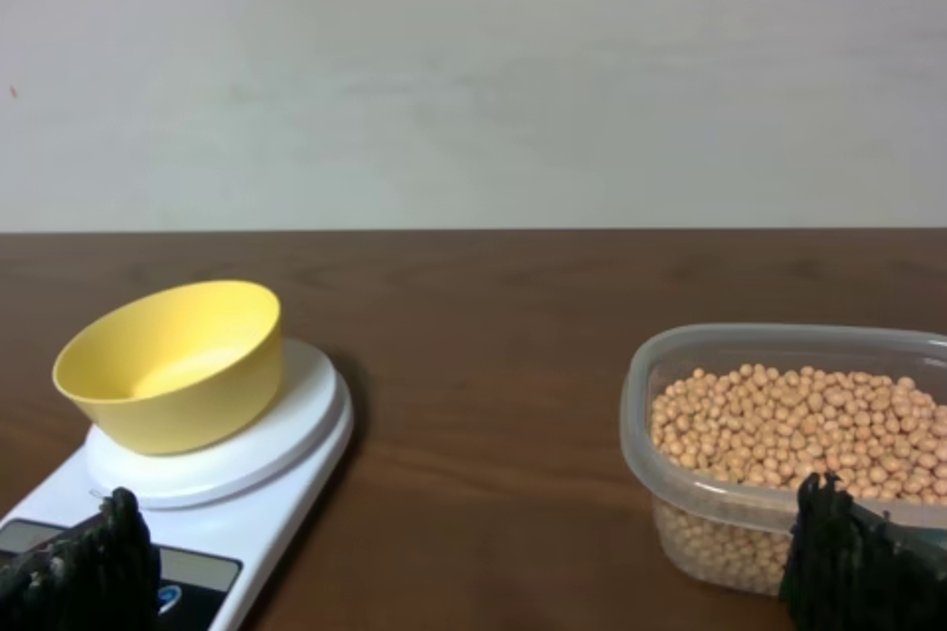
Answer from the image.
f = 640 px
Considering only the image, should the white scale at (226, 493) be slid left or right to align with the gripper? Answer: right
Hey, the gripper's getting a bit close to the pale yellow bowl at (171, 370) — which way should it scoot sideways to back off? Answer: right
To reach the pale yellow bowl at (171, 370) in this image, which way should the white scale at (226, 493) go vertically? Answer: up
